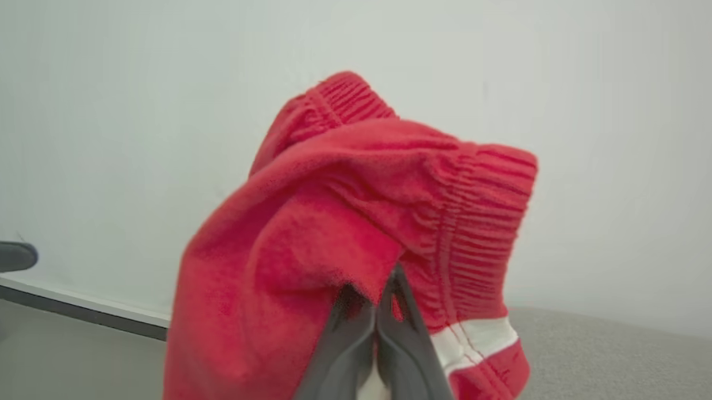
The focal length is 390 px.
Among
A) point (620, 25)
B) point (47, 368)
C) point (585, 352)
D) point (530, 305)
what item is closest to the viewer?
point (585, 352)

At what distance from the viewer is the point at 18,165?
77.5cm

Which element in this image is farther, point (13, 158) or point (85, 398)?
point (13, 158)

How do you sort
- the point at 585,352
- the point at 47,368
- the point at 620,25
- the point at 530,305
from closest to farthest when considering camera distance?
the point at 585,352, the point at 620,25, the point at 530,305, the point at 47,368

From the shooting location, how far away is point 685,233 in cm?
53.2

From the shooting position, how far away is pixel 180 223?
28.84 inches

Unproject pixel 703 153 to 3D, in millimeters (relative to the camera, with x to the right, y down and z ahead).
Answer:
(480, -68, 498)

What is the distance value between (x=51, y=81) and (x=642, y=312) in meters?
1.079

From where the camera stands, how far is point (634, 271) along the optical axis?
0.567 metres

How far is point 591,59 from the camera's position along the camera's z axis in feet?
1.654

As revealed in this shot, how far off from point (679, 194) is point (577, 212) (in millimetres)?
140

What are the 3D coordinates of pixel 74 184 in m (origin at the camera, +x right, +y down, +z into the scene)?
(-0.539, -0.028, 0.760)

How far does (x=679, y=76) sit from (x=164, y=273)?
0.916m

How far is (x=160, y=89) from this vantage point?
2.162 feet

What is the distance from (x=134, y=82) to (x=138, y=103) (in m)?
0.032

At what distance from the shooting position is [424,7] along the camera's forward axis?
0.537 meters

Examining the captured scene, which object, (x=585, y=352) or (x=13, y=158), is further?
(x=13, y=158)

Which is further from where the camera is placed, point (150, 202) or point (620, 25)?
point (150, 202)

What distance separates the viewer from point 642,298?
22.69 inches

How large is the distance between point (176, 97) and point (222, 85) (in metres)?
0.086

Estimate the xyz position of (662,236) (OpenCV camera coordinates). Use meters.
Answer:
(0.463, 0.052, 0.541)

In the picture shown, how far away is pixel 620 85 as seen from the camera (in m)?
0.503

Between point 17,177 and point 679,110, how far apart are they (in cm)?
114.6
